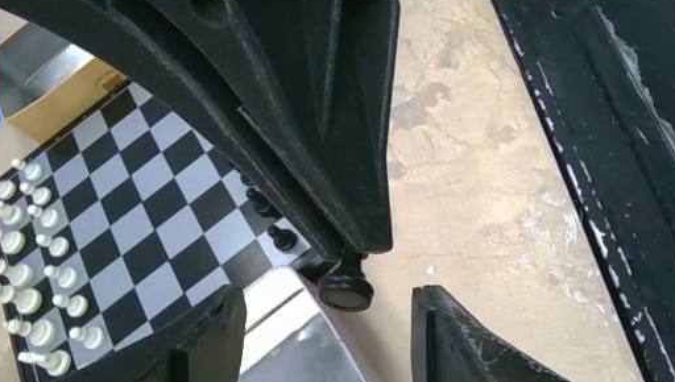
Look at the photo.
Find the distance between the black pawn at column 346, row 286 and the board at column 143, row 212. roughly 33.3 centimetres
Quick one: depth of the black pawn at column 346, row 286? roughly 15.4 centimetres
Depth-wise, which is further back, pixel column 550, row 199 or the board at column 143, row 212? the board at column 143, row 212
what is distance of pixel column 257, row 34 to the camera roughly 14.8 centimetres
Pixel column 659, row 153 is how far from the camera? roughly 33.3 centimetres
So how far away from us is pixel column 408, row 328 in this picture? roughly 34.8 centimetres
Between pixel column 176, row 75 and pixel column 417, row 250, which is nearer the lens? pixel column 176, row 75
what depth is pixel column 115, row 145 at roughly 49.6 centimetres
